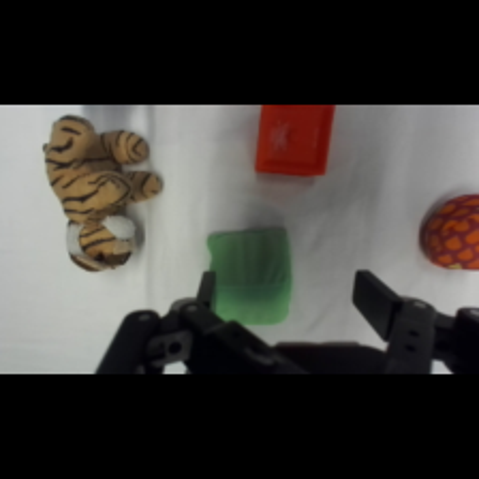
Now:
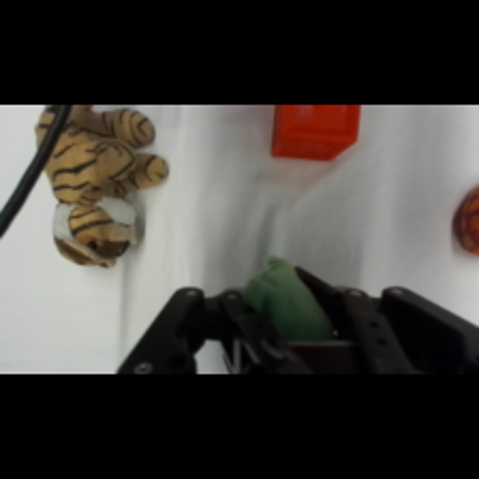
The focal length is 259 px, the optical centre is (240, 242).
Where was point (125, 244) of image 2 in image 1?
[127, 254]
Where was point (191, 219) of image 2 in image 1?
[184, 227]
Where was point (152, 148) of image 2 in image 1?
[148, 164]
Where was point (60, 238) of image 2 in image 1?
[73, 254]
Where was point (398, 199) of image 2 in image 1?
[371, 212]
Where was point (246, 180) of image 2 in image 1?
[233, 193]
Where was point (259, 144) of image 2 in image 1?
[245, 160]
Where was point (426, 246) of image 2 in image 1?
[394, 255]
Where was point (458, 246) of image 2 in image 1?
[423, 255]
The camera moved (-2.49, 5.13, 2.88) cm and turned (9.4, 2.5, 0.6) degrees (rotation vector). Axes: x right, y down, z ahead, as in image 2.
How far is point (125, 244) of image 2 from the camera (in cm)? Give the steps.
In image 1: (127, 254)
Lens distortion: small
With the camera's turn undone = (127, 254) rotated by (-9.4, -2.5, -0.6) degrees = (111, 299)
Disparity in y = 299 - 244 = 55 px
Pixels from centre = 299 - 242 = 57 px
Depth = (focal length · move down - pixels from centre · move ahead) / disparity = (259 · 5.13 - 57 · 2.88) / 55 = (1328.67 - 164.16) / 55 = 1164.51 / 55 = 21.2 cm
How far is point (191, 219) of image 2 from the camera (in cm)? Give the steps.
In image 1: (184, 227)
Lens distortion: small
With the camera's turn undone = (184, 227) rotated by (-9.4, -2.5, -0.6) degrees = (172, 270)
Disparity in y = 270 - 219 = 51 px
Pixels from centre = 270 - 242 = 28 px
Depth = (focal length · move down - pixels from centre · move ahead) / disparity = (259 · 5.13 - 28 · 2.88) / 51 = (1328.67 - 80.64) / 51 = 1248.03 / 51 = 24.5 cm
